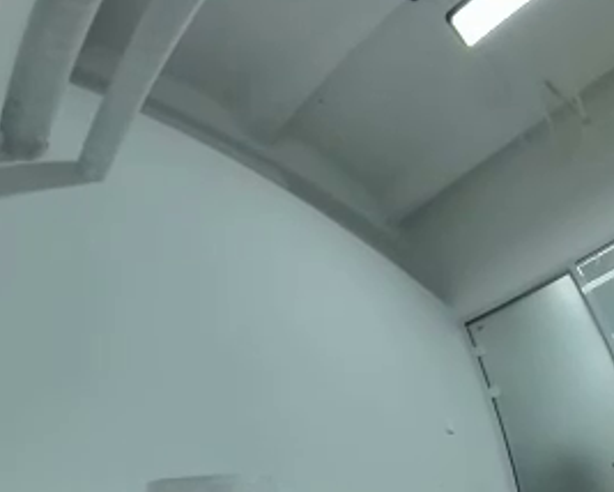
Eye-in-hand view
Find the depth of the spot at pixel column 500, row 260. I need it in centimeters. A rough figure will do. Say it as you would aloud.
Three hundred sixteen centimetres

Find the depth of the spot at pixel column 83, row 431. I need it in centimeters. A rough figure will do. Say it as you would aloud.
Fifty centimetres

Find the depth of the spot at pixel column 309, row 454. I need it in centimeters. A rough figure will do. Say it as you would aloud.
Eighty-eight centimetres

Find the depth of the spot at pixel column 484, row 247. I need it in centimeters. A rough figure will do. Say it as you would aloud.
Three hundred thirty centimetres

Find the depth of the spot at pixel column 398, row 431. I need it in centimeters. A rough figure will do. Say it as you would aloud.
One hundred thirty-two centimetres

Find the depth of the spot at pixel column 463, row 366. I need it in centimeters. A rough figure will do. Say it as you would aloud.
Two hundred fifty-two centimetres

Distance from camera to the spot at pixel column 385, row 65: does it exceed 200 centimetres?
Yes

